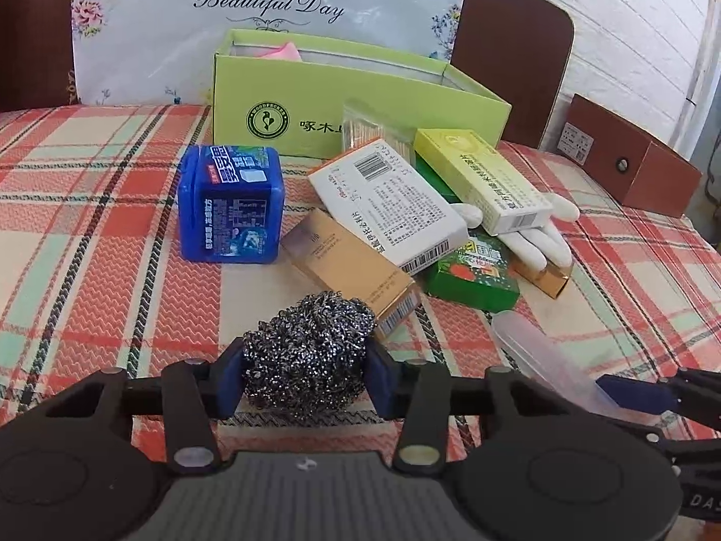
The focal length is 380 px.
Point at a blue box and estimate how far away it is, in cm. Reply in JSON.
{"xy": [229, 205], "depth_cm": 19.6}
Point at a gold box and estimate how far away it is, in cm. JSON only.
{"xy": [353, 264], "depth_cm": 19.7}
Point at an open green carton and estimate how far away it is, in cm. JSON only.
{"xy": [337, 105], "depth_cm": 30.4}
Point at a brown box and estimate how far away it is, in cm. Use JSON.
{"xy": [629, 160], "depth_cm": 39.1}
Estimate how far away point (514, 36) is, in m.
0.41
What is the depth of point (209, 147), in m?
0.22
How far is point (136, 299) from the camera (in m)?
0.19
